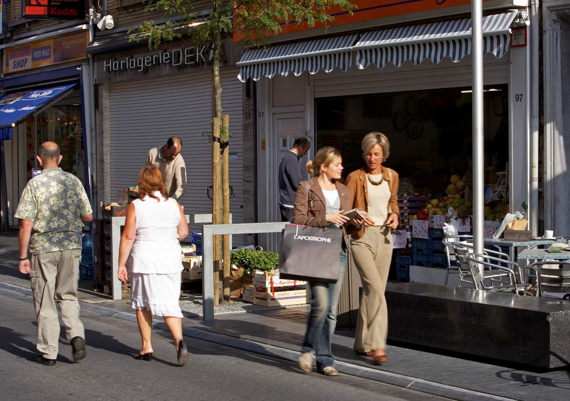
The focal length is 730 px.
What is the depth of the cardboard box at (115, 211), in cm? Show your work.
Endpoints: (101, 211), (126, 211)
Real size: about 35.4 cm
Size in the image = 126 - 101 = 25 px
Distance from the camera = focal length * real size / size in the image = 730 * 35.4 / 25 = 1033.7 cm
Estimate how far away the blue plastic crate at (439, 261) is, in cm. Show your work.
Endpoints: (429, 260), (446, 260)
Real size: about 25.3 cm
Size in the image = 446 - 429 = 17 px
Distance from the camera = focal length * real size / size in the image = 730 * 25.3 / 17 = 1086.4 cm
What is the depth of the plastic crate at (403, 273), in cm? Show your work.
Endpoints: (402, 264), (402, 282)
Real size: about 28.1 cm
Size in the image = 282 - 264 = 18 px
Distance from the camera = focal length * real size / size in the image = 730 * 28.1 / 18 = 1139.6 cm
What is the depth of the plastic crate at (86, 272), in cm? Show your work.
Endpoints: (87, 263), (87, 280)
Real size: about 28.1 cm
Size in the image = 280 - 263 = 17 px
Distance from the camera = focal length * real size / size in the image = 730 * 28.1 / 17 = 1206.6 cm
